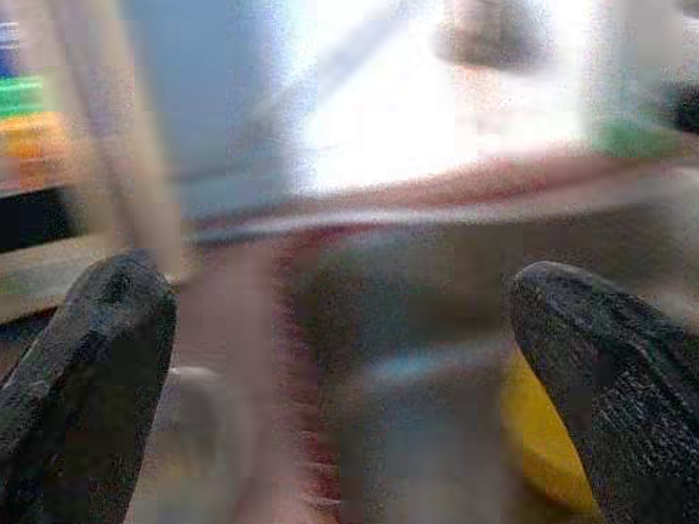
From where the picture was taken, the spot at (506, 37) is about 50.7 cm away.
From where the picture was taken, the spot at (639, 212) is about 49.2 cm away.
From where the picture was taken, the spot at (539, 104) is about 53.9 cm away.
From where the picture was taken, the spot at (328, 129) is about 50.2 cm away.
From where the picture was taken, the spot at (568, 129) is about 55.4 cm away.
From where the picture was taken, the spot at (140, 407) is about 8.1 cm away.
